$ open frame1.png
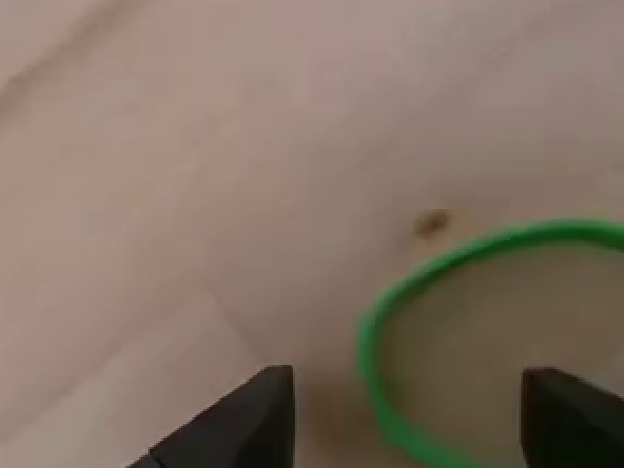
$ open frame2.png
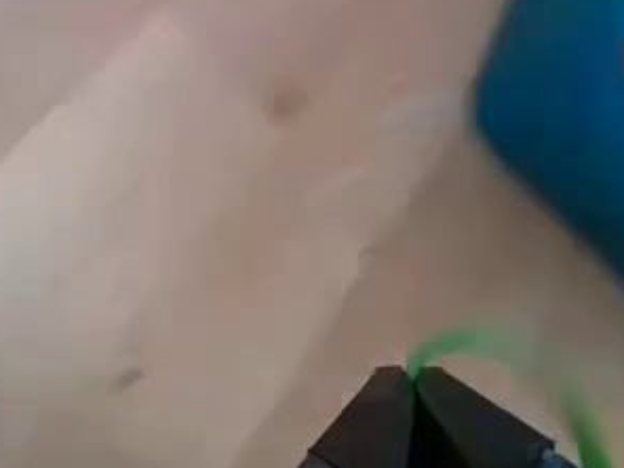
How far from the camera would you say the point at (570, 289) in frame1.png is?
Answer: 10.1 cm
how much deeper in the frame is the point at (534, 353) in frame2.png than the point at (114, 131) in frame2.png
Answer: 7.5 cm
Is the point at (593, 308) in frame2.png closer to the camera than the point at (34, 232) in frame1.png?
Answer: nope
